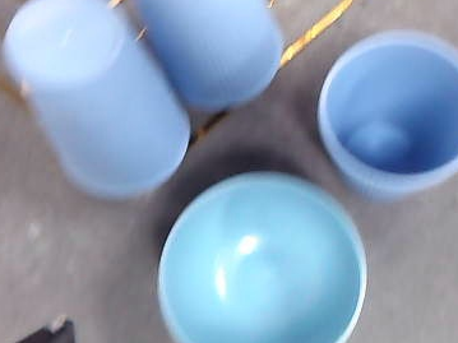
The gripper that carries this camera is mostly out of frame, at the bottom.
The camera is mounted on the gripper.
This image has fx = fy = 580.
How far does the camera sit from the cup near column 402, row 106? Roughly is fine.
=> 37 centimeters
How far does the hand have to reach forward to get level with the bowl near column 263, row 265? Roughly is fine.
=> 24 centimeters
can u tell if the cup near column 402, row 106 is left or right of gripper
=> Right
